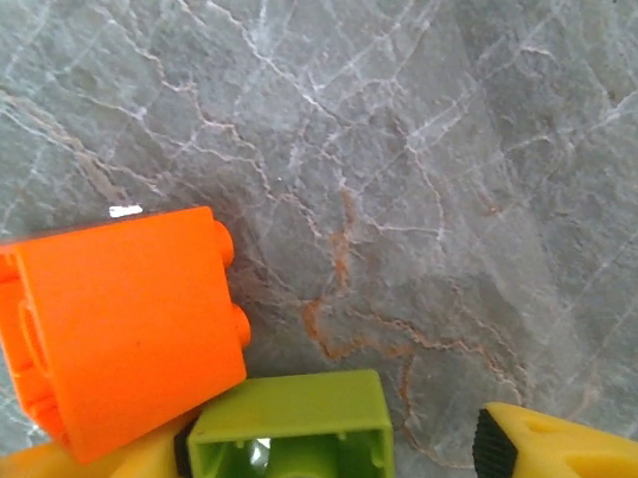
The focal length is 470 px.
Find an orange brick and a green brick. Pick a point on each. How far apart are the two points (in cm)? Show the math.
Orange brick: pixel (117, 326), depth ≈ 6.6 cm
Green brick: pixel (292, 456), depth ≈ 7.7 cm
Gap in the image plane ≈ 3.3 cm
Depth gap = 7.7 - 6.6 = 1.1 cm
Distance = √(gap in the image plane² + depth gap²) = √(3.3² + 1.1²) = 3.5 cm
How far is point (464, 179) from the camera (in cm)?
8.9
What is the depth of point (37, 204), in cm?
8.7
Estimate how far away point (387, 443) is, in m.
0.072
